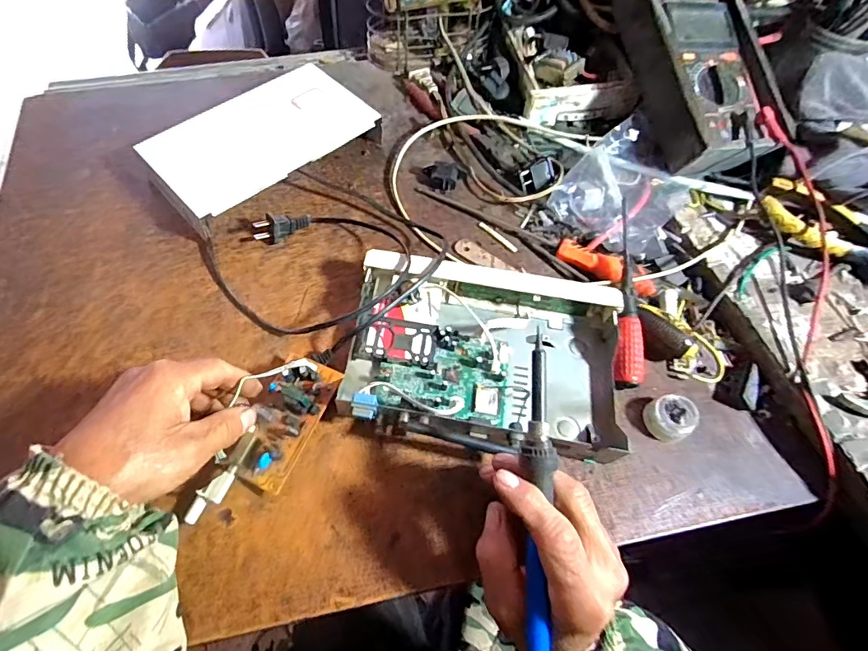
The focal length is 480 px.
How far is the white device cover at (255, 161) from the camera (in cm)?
50.8
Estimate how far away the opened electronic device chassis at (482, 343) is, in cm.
39.1
